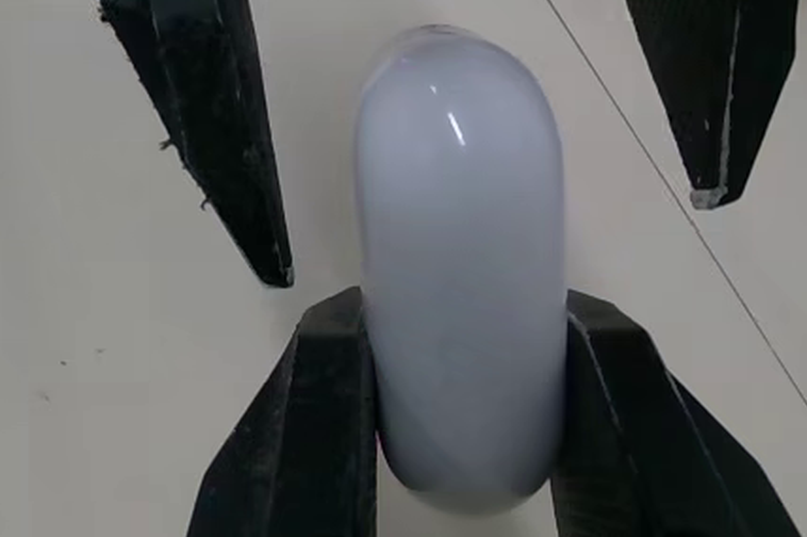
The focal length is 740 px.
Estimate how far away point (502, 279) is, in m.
0.071
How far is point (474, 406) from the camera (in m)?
0.071
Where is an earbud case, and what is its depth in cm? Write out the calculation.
Position in the image: (459, 270)
Edges: (457, 30), (465, 507)
Size in pixels = √((465 − 457)² + (507 − 30)²) = 477 px
True size ≈ 4.9 cm
Depth = focal length × true size / size in pixels = 740 × 4.9 / 477 = 7.6 cm
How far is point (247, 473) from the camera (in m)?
0.065
